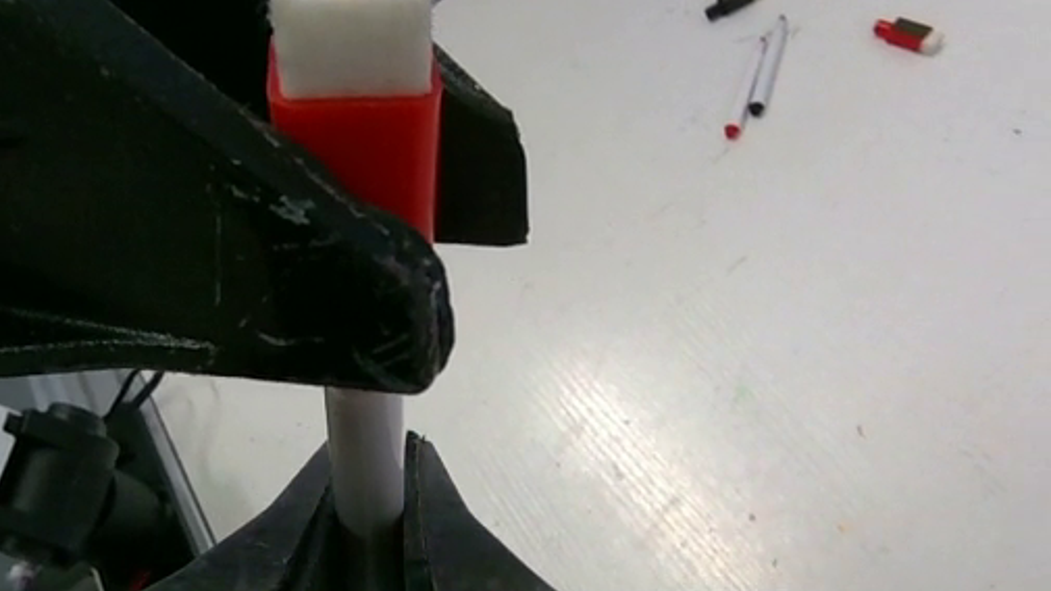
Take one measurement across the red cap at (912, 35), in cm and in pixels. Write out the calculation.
Physical size ≈ 4.1 cm
Edges: (874, 25), (938, 43)
Apparent size = √((938 - 874)² + (43 - 25)²) = 66 px
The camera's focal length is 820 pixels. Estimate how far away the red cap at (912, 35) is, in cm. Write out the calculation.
Distance = focal length · physical size / apparent size = 820 · 4.1 / 66 = 50.9 cm
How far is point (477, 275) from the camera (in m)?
0.575
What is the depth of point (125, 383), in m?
0.629
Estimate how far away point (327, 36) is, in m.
0.062
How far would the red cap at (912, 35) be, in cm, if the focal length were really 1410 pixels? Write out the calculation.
Distance = focal length · physical size / apparent size = 1410 · 4.1 / 66 = 87.6 cm
